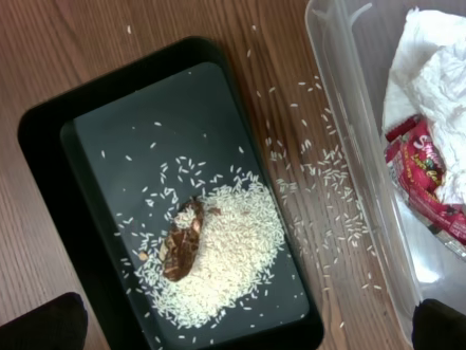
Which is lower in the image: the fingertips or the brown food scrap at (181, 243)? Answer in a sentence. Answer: The fingertips are lower in the image.
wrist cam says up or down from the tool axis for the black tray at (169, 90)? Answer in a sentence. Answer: In the wrist camera image, pointing straight at the black tray requires the gripper to move up.
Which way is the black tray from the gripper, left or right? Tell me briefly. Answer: Measured against the claw, the black tray lies left.
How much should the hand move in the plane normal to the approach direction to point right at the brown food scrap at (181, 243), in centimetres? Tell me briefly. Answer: Go 6.0 cm to the left and 9.7 cm down.
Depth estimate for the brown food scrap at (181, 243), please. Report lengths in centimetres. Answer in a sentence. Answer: From the viewpoint of this photo, the brown food scrap at (181, 243) is 29.4 cm away.
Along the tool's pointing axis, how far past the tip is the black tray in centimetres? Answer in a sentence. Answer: The approach depth from the fingertips to the black tray is about 23.4 cm.
